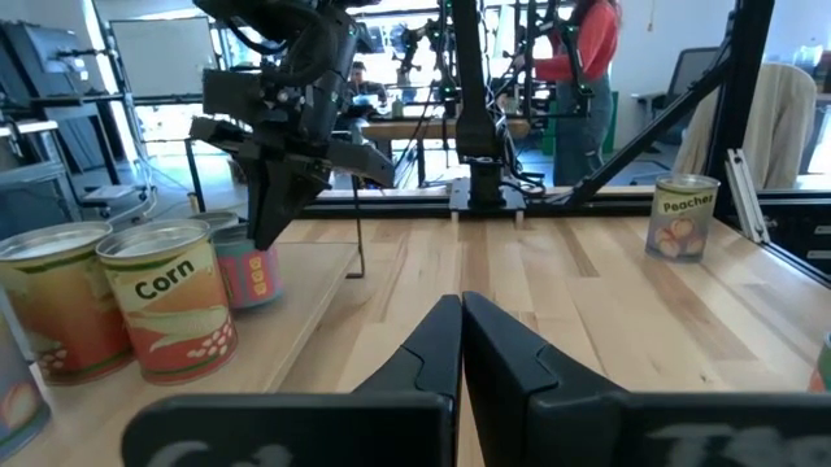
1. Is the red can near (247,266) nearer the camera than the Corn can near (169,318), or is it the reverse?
The Corn can
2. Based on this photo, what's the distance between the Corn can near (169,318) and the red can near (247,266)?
78 mm
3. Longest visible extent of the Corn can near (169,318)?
114 mm
